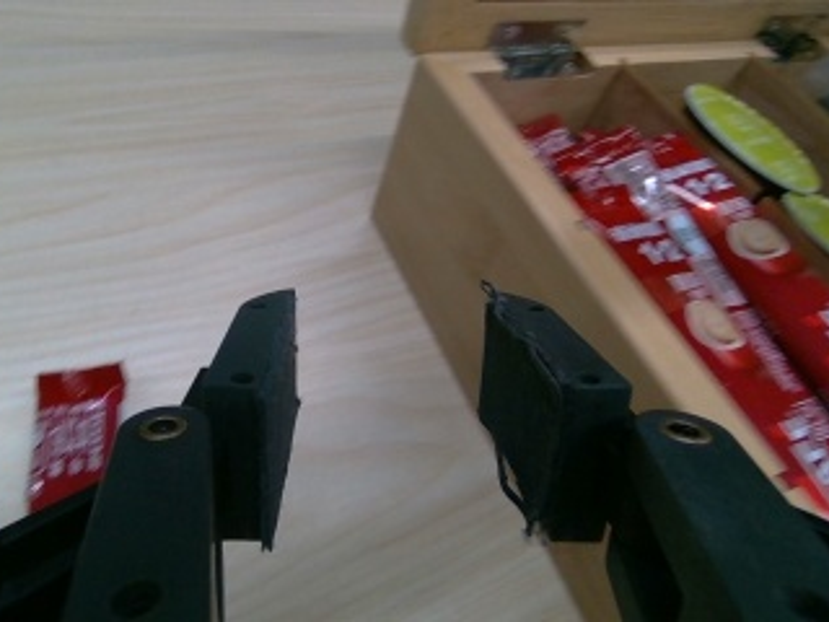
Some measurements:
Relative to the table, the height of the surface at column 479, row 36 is 8 cm.
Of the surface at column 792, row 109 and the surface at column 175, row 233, the surface at column 175, row 233 is lower.
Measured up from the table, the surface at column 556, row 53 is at 7 cm.
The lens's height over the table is 17 cm.
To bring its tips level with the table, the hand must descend 7 cm.
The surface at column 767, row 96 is 7 cm above the table.
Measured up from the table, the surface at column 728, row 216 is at 7 cm.
